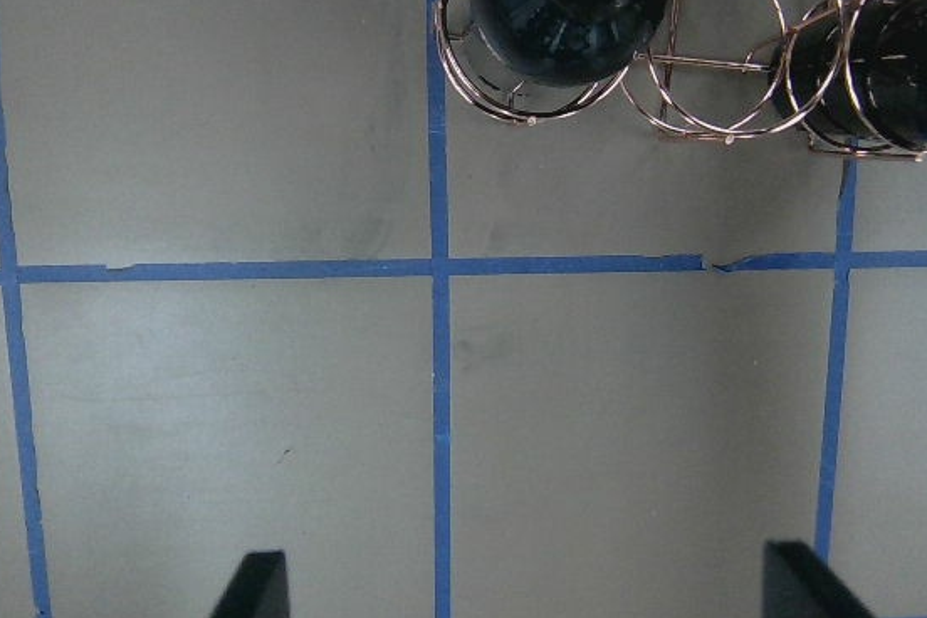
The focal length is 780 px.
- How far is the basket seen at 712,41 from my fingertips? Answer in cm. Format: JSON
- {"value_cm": 35.4}
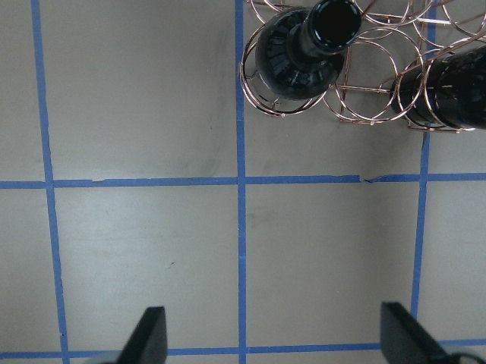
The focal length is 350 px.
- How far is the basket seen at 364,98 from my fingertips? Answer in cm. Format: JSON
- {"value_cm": 34.9}
